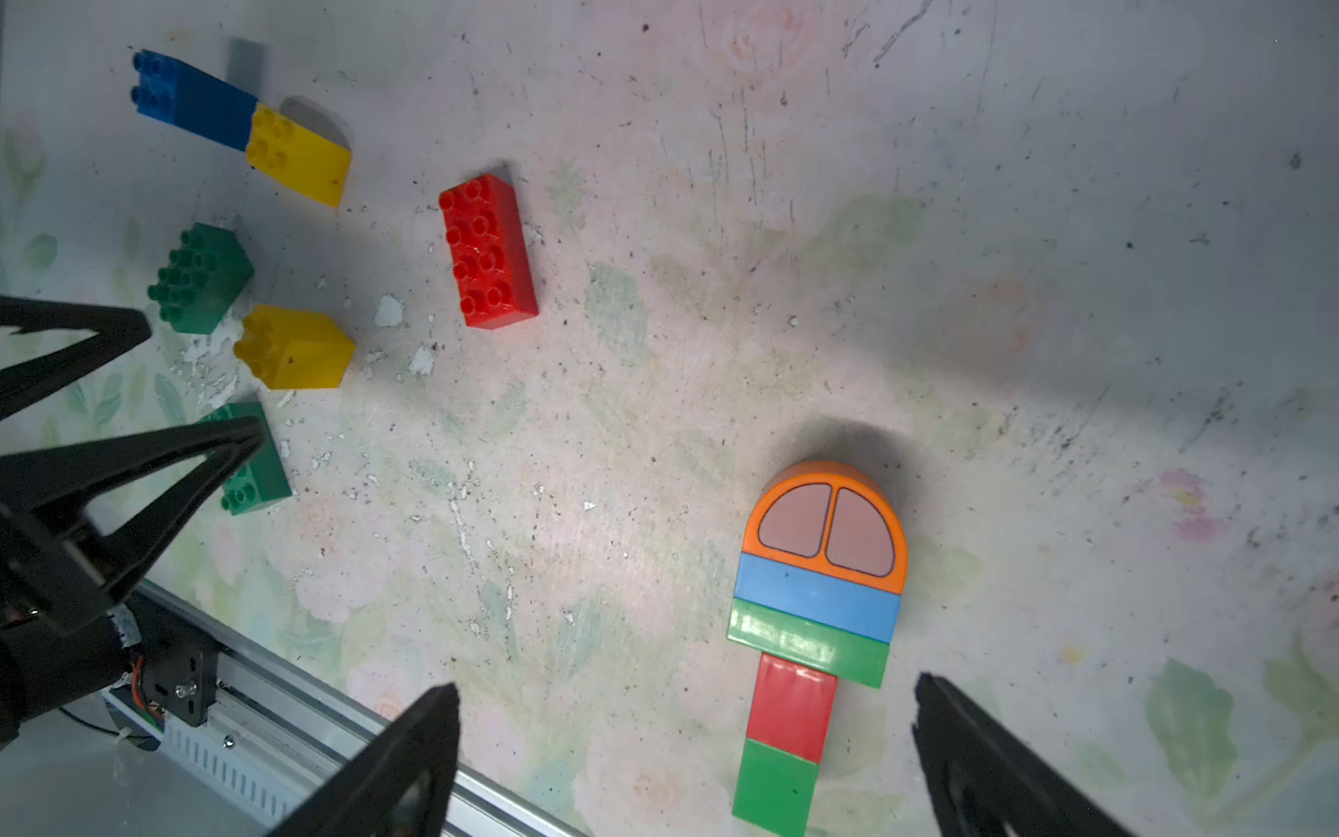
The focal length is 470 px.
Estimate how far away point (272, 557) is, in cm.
33.5
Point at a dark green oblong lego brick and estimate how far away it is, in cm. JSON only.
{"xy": [774, 792], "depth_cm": 20.4}
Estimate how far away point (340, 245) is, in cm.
28.9
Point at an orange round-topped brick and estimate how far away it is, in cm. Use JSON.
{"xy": [825, 524], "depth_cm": 18.7}
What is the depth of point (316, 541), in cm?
31.9
